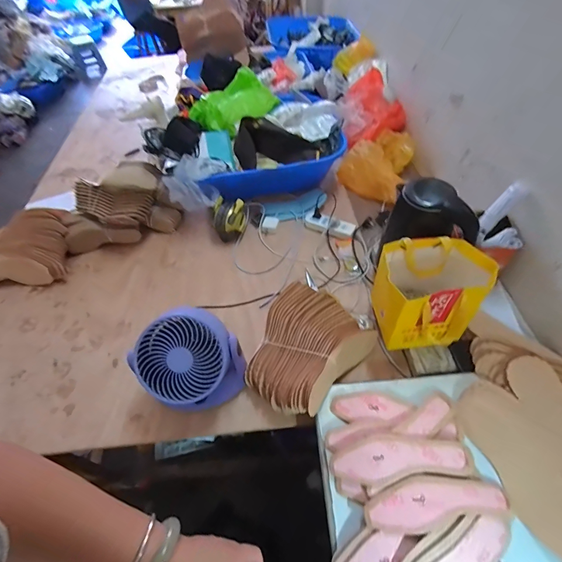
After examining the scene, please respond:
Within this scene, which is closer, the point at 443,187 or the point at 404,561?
the point at 404,561

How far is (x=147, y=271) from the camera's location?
1.018 meters

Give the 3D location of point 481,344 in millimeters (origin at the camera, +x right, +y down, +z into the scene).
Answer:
(427, 137, 696)

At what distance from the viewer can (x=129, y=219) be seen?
103.1 cm

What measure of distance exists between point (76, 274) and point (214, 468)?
843 millimetres

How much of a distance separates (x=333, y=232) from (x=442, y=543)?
77.6 centimetres

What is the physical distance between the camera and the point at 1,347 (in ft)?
2.855

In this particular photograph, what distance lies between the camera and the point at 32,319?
91.8 cm

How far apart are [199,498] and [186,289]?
79.8cm

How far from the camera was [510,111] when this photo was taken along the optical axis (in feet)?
2.516

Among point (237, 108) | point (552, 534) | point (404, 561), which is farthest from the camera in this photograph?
point (237, 108)

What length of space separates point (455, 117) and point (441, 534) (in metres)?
1.079

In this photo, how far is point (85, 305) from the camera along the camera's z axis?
0.944 metres

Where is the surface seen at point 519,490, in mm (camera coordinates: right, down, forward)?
(433, 380, 592)

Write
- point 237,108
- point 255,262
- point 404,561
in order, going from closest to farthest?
point 404,561 < point 255,262 < point 237,108

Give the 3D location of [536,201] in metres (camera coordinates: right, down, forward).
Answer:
(0.565, -0.175, 0.722)

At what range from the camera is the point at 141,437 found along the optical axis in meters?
0.719

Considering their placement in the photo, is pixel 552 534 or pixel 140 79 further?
pixel 140 79

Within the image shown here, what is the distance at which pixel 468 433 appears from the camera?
65.4 centimetres

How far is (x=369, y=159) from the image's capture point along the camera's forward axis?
116.4 cm

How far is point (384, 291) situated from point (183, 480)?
104.5 cm

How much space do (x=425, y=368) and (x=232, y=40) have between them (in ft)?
5.958
